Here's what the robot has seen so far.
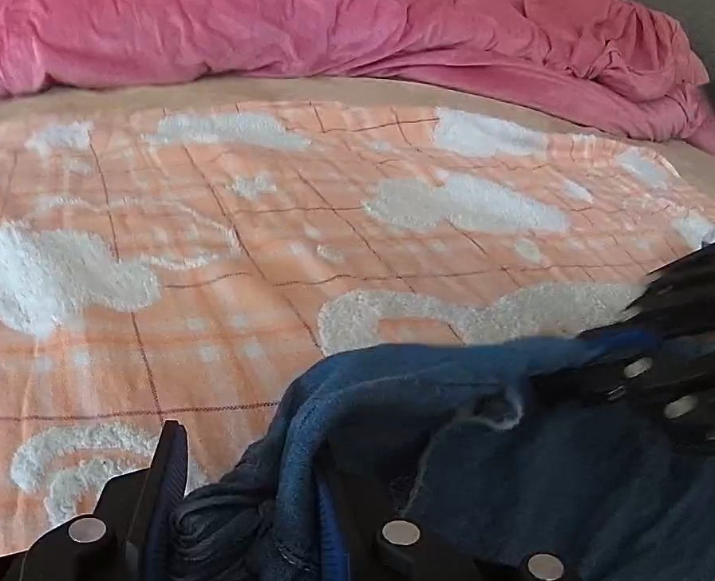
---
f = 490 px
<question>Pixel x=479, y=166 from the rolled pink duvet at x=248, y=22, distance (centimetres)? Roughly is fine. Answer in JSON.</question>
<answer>{"result_cm": 37}</answer>
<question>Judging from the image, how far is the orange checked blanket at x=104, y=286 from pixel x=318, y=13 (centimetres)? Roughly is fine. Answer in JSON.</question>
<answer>{"result_cm": 55}</answer>
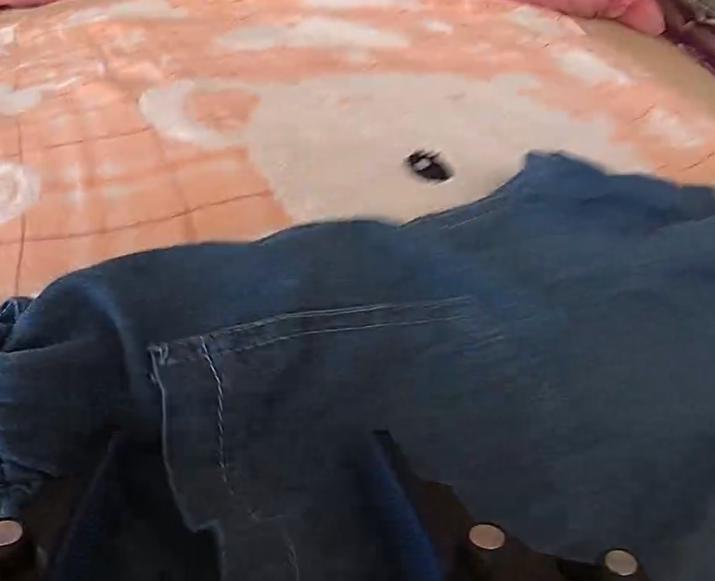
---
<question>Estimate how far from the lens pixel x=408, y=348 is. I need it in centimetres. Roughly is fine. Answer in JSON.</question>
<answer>{"result_cm": 13}</answer>
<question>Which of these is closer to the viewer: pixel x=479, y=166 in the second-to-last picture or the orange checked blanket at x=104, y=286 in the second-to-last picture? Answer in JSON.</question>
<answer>{"result": "orange checked blanket at x=104, y=286 in the second-to-last picture"}</answer>
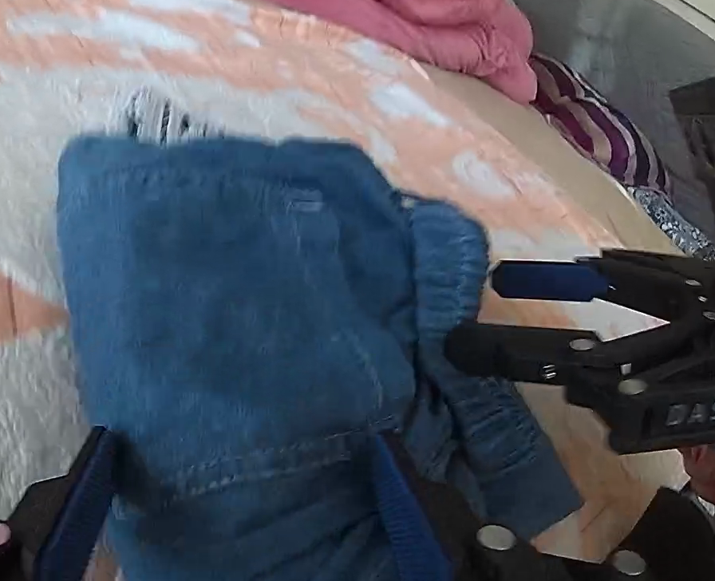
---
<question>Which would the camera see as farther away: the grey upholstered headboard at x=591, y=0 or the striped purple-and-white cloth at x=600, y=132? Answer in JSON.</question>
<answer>{"result": "grey upholstered headboard"}</answer>
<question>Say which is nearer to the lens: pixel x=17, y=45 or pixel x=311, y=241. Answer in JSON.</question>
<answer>{"result": "pixel x=311, y=241"}</answer>
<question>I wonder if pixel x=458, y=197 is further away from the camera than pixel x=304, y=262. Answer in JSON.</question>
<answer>{"result": true}</answer>
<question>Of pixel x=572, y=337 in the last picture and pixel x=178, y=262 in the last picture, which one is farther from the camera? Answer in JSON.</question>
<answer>{"result": "pixel x=572, y=337 in the last picture"}</answer>
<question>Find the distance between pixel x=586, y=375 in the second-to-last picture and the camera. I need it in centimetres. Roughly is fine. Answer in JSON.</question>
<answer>{"result_cm": 14}</answer>
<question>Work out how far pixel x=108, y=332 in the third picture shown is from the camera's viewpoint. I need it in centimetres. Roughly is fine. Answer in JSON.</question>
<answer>{"result_cm": 11}</answer>
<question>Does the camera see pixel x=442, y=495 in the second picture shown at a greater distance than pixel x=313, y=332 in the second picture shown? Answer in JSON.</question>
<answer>{"result": false}</answer>
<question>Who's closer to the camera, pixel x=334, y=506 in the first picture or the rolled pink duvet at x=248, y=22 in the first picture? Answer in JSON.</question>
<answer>{"result": "pixel x=334, y=506 in the first picture"}</answer>
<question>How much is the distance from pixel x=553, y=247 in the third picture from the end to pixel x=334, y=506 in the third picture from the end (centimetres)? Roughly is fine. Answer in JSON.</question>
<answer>{"result_cm": 30}</answer>
